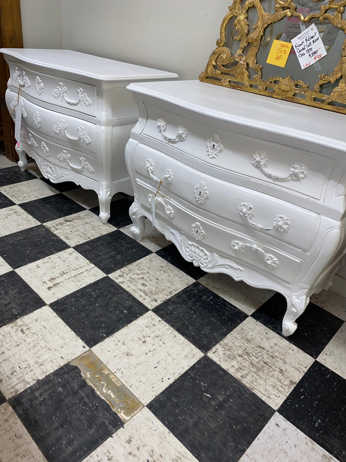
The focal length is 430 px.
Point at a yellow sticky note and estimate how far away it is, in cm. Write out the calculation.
Pixel: (279, 53)
Edges: (274, 65), (284, 41)
Apparent size = sqrt((284 - 274)**2 + (65 - 41)**2) = 26 px
Actual size ~ 10.8 cm
Depth = focal length * actual size / apparent size = 430 * 10.8 / 26 = 178.6 cm
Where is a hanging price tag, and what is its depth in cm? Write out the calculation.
Pixel: (18, 122)
Edges: (18, 145), (20, 99)
Apparent size = sqrt((20 - 18)**2 + (145 - 99)**2) = 46 px
Actual size ~ 26.3 cm
Depth = focal length * actual size / apparent size = 430 * 26.3 / 46 = 245.8 cm
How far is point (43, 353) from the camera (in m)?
1.57
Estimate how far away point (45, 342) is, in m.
1.61
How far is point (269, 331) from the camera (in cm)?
176.7
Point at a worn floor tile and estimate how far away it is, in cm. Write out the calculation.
Pixel: (146, 355)
Edges: (95, 354), (200, 356)
Apparent size = sqrt((200 - 95)**2 + (356 - 354)**2) = 105 px
Actual size ~ 39.2 cm
Depth = focal length * actual size / apparent size = 430 * 39.2 / 105 = 160.5 cm
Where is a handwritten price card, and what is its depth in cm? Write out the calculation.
Pixel: (308, 46)
Edges: (307, 67), (312, 24)
Apparent size = sqrt((312 - 307)**2 + (67 - 24)**2) = 43 px
Actual size ~ 17.2 cm
Depth = focal length * actual size / apparent size = 430 * 17.2 / 43 = 172.0 cm
